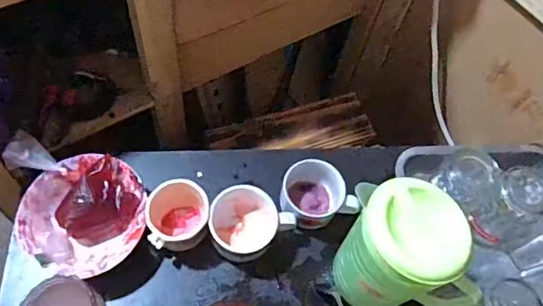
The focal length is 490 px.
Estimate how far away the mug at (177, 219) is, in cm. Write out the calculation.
Opposite edges: (177, 179), (177, 252)
Physical size ≈ 9.4 cm
Size in the image = 252 - 179 = 73 px
Depth = focal length · physical size / size in the image = 490 · 9.4 / 73 = 63.1 cm
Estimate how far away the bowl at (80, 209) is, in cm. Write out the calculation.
Opposite edges: (14, 217), (145, 217)
Physical size ≈ 16.8 cm
Size in the image = 145 - 14 = 131 px
Depth = focal length · physical size / size in the image = 490 · 16.8 / 131 = 62.8 cm
